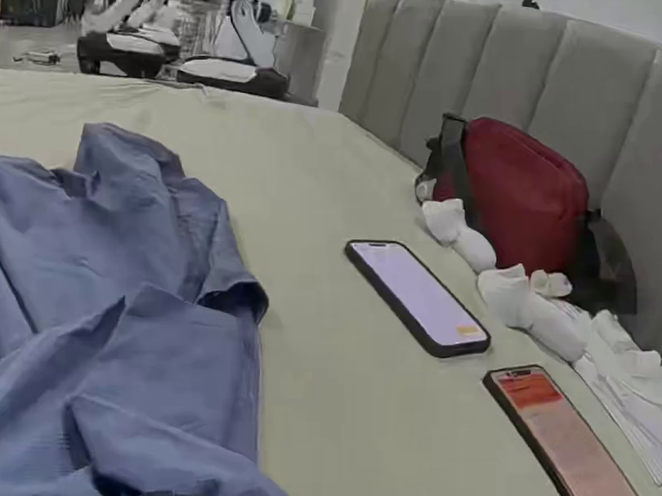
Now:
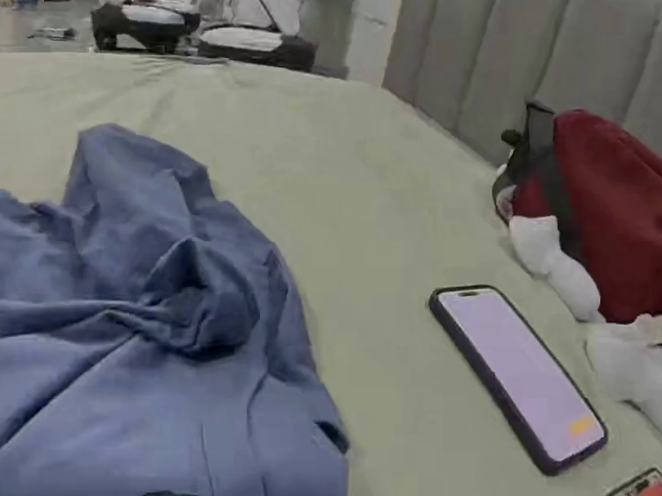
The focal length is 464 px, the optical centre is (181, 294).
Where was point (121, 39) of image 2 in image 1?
[104, 65]
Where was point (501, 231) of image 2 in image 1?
[416, 212]
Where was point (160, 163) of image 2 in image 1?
[145, 151]
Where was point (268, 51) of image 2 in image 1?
[243, 81]
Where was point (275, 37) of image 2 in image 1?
[250, 69]
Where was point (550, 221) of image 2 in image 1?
[456, 202]
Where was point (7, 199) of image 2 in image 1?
[35, 165]
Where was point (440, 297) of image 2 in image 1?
[353, 244]
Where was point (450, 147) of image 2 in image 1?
[389, 158]
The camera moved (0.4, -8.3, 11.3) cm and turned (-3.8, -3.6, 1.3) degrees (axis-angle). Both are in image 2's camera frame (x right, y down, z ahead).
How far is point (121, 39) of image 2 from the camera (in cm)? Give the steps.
In image 1: (104, 65)
Lens distortion: too large to triangulate
Depth ≈ 318.9 cm
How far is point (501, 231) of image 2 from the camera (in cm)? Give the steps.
In image 1: (416, 212)
Lens distortion: too large to triangulate
Depth ≈ 42.8 cm
